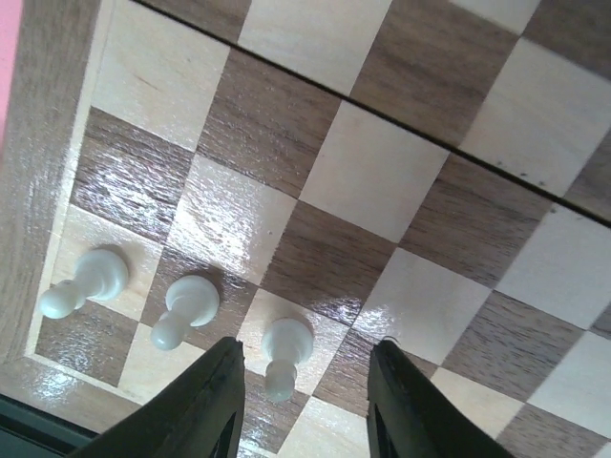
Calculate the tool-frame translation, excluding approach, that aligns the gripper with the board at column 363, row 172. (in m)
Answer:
Right: 0.014 meters, up: 0.042 meters
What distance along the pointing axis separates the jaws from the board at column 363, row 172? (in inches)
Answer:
1.0 inches
